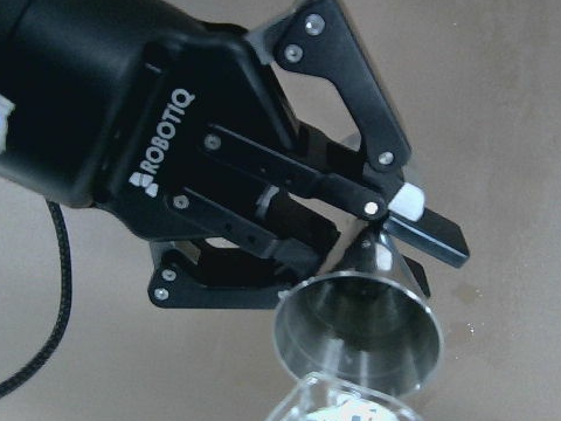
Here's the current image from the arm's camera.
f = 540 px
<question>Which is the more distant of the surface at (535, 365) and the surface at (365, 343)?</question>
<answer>surface at (535, 365)</answer>
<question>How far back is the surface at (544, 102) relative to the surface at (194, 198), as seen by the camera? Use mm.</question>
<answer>184</answer>
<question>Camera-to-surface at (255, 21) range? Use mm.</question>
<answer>388</answer>
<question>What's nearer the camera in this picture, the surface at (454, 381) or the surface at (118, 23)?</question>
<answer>surface at (118, 23)</answer>
